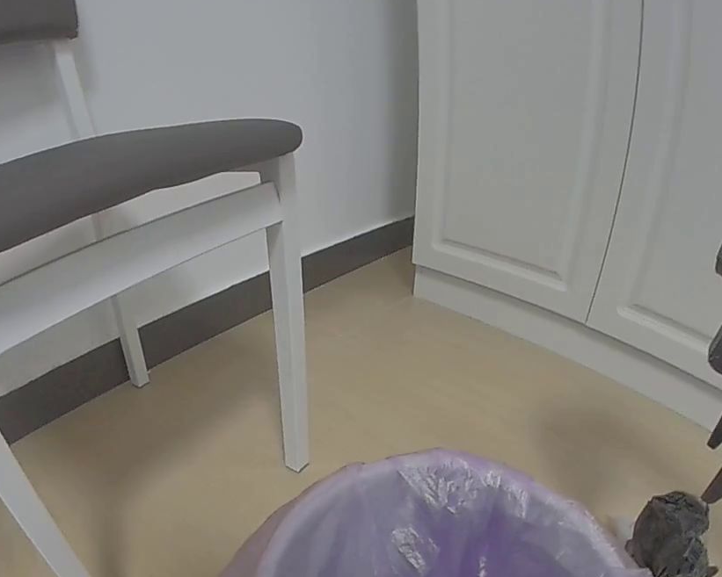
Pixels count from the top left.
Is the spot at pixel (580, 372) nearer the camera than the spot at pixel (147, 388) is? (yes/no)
no

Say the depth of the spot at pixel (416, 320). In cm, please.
102.0

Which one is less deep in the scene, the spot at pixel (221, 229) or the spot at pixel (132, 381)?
spot at pixel (221, 229)

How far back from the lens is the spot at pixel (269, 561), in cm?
21.7

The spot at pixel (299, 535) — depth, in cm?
23.8

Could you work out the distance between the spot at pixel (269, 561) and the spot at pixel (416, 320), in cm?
82.5

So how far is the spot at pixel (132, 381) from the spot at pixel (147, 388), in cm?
3.4

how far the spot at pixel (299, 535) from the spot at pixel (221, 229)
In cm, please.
25.9

